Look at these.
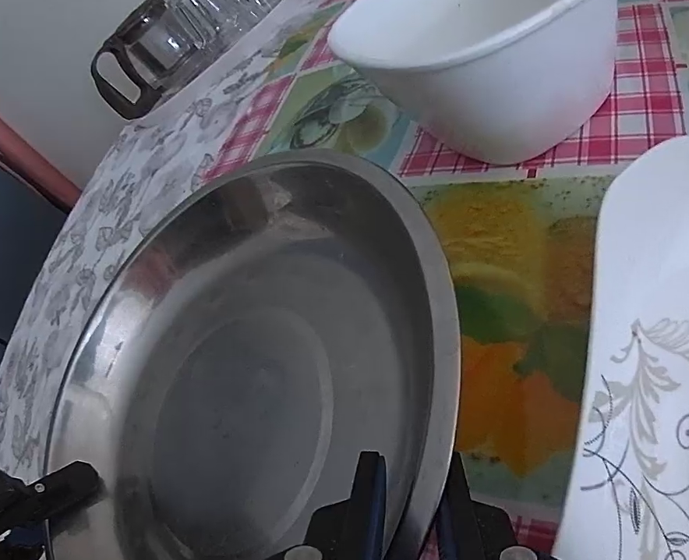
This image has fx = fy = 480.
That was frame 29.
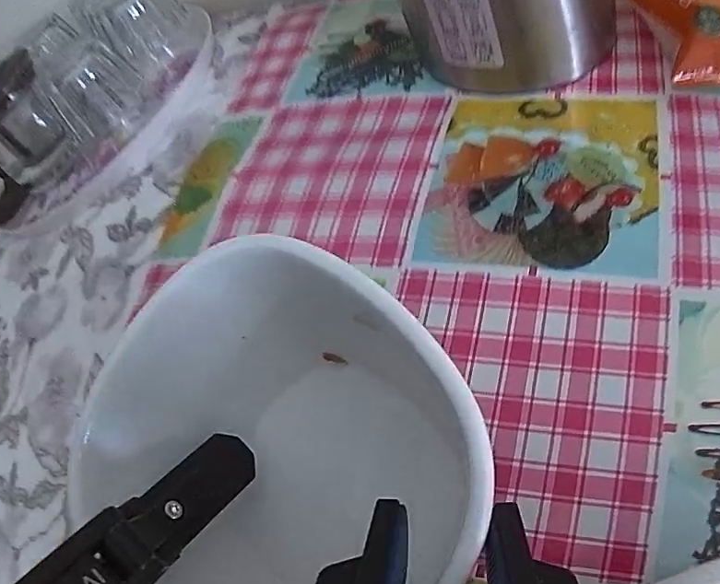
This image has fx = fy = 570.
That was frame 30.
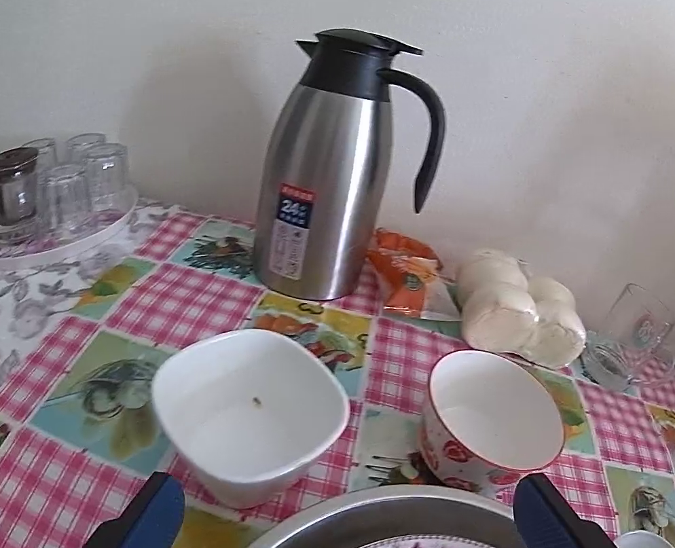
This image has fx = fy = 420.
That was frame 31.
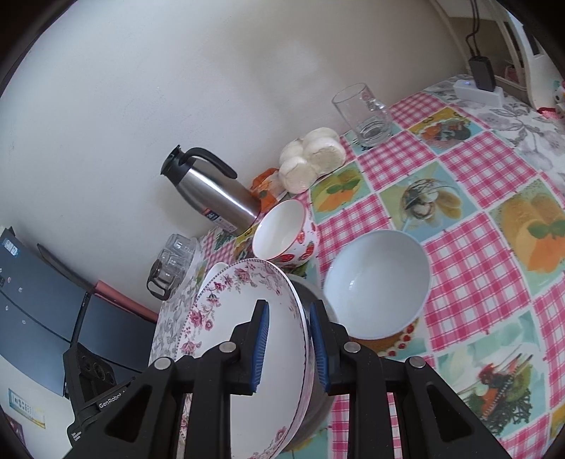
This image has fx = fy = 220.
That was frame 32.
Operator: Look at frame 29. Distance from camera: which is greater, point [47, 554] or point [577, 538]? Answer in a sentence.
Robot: Point [47, 554] is further.
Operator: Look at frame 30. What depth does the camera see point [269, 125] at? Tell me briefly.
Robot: Depth: 36.8cm.
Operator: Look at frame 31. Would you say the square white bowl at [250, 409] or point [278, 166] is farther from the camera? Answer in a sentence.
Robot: Point [278, 166] is deeper.
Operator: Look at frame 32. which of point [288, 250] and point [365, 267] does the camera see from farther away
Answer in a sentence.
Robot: Point [288, 250] is farther.
